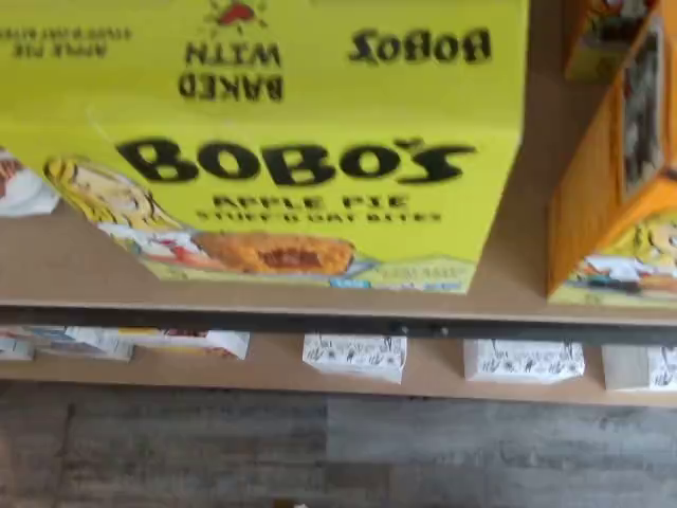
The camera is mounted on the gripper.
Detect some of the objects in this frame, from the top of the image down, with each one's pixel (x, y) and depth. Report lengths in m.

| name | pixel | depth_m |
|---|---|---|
| orange box | [600, 34] | 0.293 |
| yellow snack box | [336, 143] | 0.175 |
| orange box | [613, 216] | 0.205 |
| white patterned box | [380, 358] | 0.762 |
| white patterned box | [535, 362] | 0.747 |
| white patterned box | [654, 368] | 0.732 |

